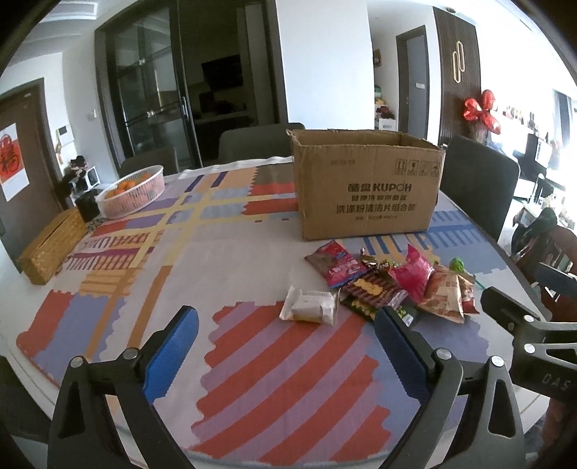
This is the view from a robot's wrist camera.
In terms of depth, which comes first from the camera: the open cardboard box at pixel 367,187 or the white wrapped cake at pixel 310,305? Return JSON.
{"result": "white wrapped cake"}
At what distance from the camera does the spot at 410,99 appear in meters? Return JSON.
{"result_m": 2.526}
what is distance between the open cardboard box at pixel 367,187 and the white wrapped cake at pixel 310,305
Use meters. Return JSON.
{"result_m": 0.180}
